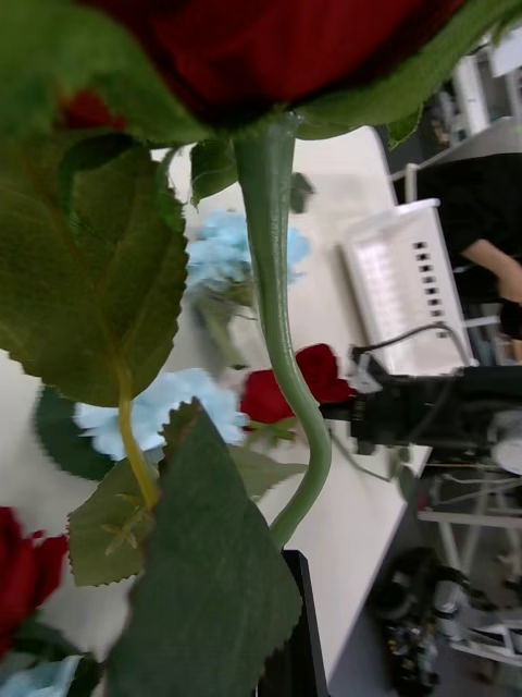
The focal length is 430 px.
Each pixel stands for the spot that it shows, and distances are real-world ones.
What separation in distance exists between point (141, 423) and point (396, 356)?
2.237 ft

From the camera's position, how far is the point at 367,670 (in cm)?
199.3

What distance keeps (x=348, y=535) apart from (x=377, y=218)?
19.22 inches

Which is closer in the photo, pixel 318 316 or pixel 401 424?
pixel 401 424

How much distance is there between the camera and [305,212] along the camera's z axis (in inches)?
26.09

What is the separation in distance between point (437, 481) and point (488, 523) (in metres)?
0.430

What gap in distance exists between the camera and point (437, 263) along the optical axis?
2.887 feet

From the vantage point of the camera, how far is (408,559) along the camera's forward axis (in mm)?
2394

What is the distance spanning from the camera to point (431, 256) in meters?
0.882

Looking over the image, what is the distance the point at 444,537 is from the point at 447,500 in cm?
36.8

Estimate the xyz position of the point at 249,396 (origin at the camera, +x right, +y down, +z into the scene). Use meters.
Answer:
(-0.010, 0.051, 0.451)

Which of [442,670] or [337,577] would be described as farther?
[442,670]

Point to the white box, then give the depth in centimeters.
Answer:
[408,294], 92.8 centimeters

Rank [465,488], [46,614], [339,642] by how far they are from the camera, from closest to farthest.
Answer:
[46,614], [339,642], [465,488]

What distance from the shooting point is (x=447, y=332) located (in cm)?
91.6

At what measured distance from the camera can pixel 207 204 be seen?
1.587 feet

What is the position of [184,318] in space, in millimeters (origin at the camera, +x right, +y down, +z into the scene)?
(-75, -31, 432)

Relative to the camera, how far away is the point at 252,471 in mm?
313
